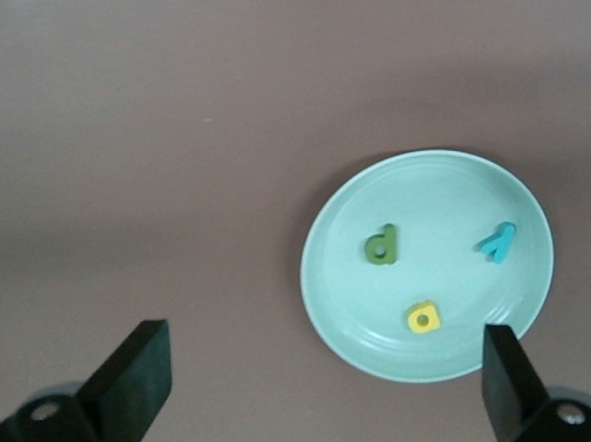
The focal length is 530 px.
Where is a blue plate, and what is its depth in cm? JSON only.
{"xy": [447, 201], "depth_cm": 42.4}
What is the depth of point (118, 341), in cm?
43.4
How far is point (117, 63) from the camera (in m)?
0.384
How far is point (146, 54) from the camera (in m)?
0.384
